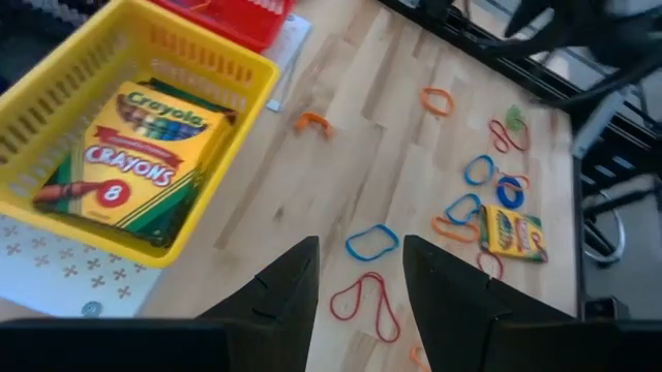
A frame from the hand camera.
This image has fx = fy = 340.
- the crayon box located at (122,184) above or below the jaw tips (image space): above
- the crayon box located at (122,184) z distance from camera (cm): 19.6
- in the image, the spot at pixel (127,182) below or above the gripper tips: above
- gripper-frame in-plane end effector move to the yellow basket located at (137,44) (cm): 15.0 left, 7.1 up
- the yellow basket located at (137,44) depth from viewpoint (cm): 23.4
